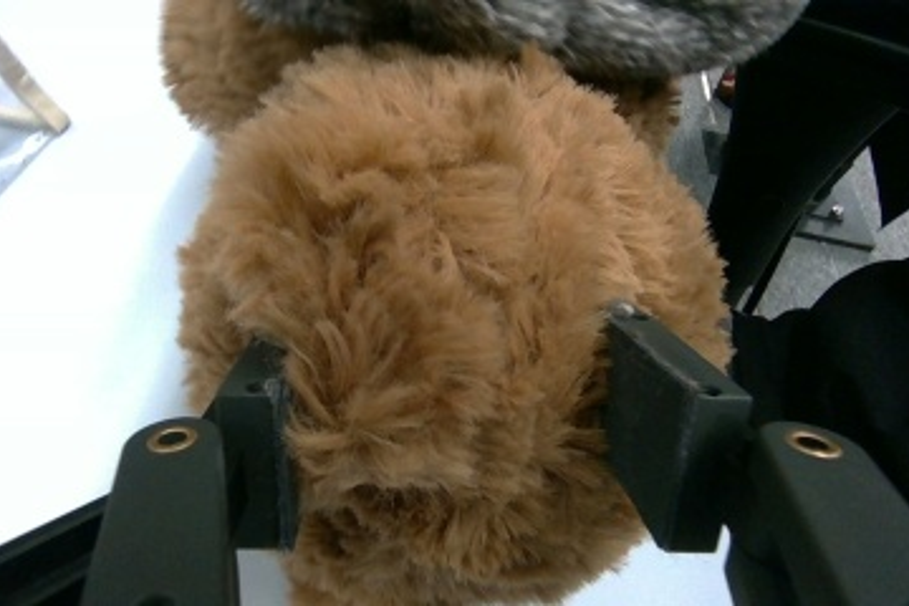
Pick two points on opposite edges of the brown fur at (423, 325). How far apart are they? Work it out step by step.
Real size ≈ 9.9 cm
Edge pixels: (183, 325), (720, 325)
Size in the image = 720 - 183 = 537 px
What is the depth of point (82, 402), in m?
0.181
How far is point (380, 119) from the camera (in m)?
0.084
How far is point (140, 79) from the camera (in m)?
0.280
